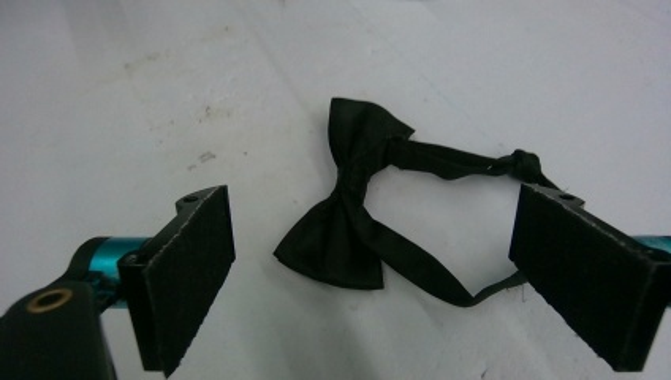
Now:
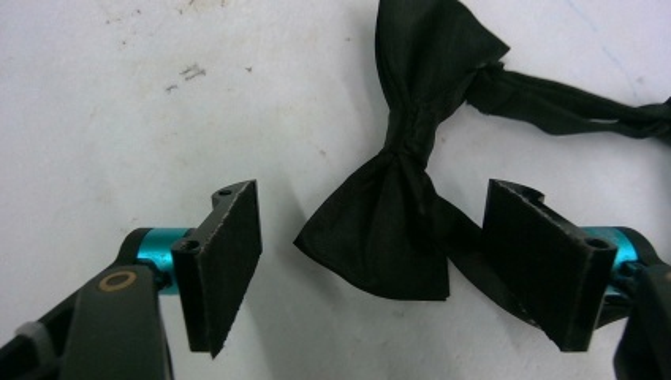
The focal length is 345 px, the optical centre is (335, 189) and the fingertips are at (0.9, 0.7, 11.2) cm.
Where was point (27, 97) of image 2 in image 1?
[90, 178]
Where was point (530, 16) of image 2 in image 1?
[428, 111]
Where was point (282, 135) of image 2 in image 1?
[267, 192]
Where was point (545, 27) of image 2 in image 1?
[437, 117]
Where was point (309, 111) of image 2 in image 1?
[286, 176]
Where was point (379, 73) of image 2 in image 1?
[330, 148]
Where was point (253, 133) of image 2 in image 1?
[247, 192]
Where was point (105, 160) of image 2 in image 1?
[141, 216]
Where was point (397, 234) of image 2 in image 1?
[344, 244]
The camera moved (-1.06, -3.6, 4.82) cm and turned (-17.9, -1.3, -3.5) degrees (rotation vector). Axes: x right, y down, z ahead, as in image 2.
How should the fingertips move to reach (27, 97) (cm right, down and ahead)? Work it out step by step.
Same point in image 1: (90, 178)
Lens distortion: small
With the camera's turn undone = (90, 178) rotated by (17.9, 1.3, 3.5) degrees = (90, 50)
Disparity in x = 90 - 27 = 63 px
Pixels from centre = 90 - 335 = -245 px
Depth = (focal length * move right - pixels from centre * move ahead) / disparity = (345 * (-1.06) - (-245) * 4.82) / 63 = (-365.7 - (-1180.9)) / 63 = 815.2 / 63 = 12.9 cm
Right of the camera = (x - centre x) * depth / focal length = (27 - 335) * 12.9 / 345 = -11.5 cm
Down from the camera = (y - centre y) * depth / focal length = (97 - 189) * 12.9 / 345 = -3.4 cm
Offset = (right, down, depth) - fingertips = (-11.5, -3.4, 12.9) - (0.9, 0.7, 11.2) = (-12.4, -4.1, 1.7) cm
Is that point where the fingertips would close? no
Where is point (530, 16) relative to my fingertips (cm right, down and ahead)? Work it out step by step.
Same point in image 1: (428, 111)
Lens distortion: small
With the camera's turn undone = (428, 111) rotated by (17.9, 1.3, 3.5) degrees = (458, -9)
Disparity in x = 458 - 530 = -72 px
Pixels from centre = 458 - 335 = 123 px
Depth = (focal length * move right - pixels from centre * move ahead) / disparity = (345 * (-1.06) - 123 * 4.82) / (-72) = (-365.7 - 592.86) / (-72) = -958.56 / (-72) = 13.3 cm
Right of the camera = (x - centre x) * depth / focal length = (530 - 335) * 13.3 / 345 = 7.5 cm
Down from the camera = (y - centre y) * depth / focal length = (16 - 189) * 13.3 / 345 = -6.7 cm
Offset = (right, down, depth) - fingertips = (7.5, -6.7, 13.3) - (0.9, 0.7, 11.2) = (6.6, -7.4, 2.1) cm
Is that point where the fingertips would close? no
